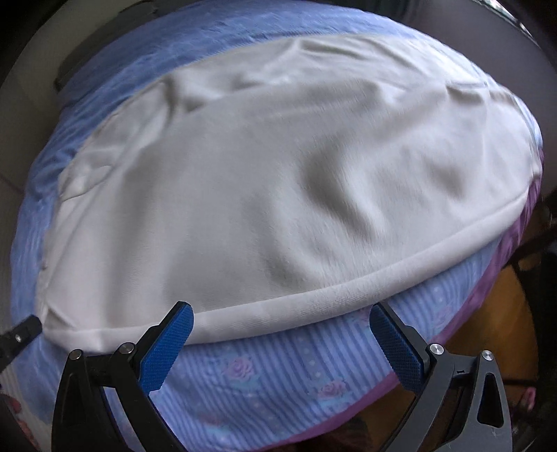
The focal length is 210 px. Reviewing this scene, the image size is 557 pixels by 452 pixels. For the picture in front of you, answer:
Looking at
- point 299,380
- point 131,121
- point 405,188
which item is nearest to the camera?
point 299,380

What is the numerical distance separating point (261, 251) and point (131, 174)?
0.469 ft

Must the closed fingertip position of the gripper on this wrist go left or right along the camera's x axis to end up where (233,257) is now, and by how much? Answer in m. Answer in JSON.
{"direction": "left", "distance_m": 0.034}

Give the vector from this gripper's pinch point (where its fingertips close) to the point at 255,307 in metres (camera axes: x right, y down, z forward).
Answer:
(-0.018, 0.009, 0.009)

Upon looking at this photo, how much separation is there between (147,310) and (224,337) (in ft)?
0.219

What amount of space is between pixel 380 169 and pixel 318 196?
0.203 ft

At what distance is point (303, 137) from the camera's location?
16.5cm

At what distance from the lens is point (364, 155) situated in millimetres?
161

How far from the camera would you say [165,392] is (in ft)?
0.443

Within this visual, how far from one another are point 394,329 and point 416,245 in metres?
0.082

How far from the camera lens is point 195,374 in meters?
0.139

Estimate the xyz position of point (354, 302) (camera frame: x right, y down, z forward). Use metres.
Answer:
(0.049, 0.042, 0.133)

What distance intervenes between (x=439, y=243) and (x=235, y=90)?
261 mm

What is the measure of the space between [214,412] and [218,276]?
11.9cm

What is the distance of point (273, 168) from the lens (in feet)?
0.529

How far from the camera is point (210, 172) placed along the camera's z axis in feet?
0.520

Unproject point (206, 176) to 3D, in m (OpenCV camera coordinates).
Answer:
(-0.059, -0.050, 0.158)

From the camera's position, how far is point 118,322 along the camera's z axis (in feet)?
0.443

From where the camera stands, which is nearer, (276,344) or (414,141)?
(276,344)

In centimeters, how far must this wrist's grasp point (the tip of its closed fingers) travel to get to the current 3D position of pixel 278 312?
1.3

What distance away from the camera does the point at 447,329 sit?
12.3 centimetres

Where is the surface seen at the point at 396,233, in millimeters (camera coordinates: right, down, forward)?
(86, -4, 145)

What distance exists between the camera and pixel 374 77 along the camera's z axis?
21.1 cm

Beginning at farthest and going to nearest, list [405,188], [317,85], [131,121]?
[131,121] > [317,85] > [405,188]

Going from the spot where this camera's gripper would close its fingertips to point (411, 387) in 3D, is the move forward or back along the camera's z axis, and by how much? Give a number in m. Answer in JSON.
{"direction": "back", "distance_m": 0.070}

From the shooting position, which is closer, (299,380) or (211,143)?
(299,380)

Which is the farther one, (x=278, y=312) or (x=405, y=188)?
(x=405, y=188)
